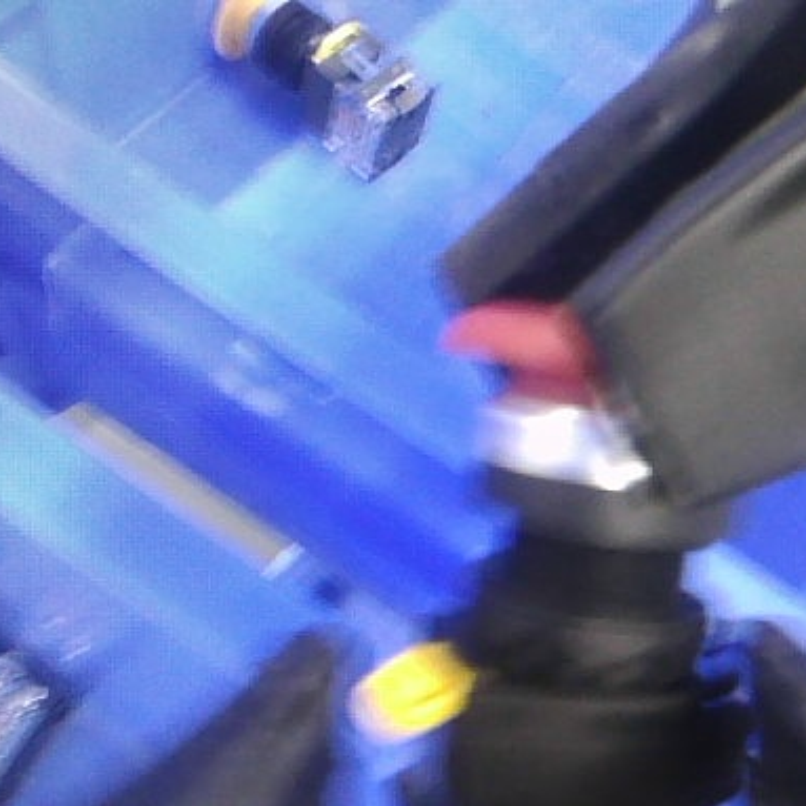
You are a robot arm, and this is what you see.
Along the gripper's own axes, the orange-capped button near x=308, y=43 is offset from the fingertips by 0.074 m left, 0.082 m up and 0.306 m forward.
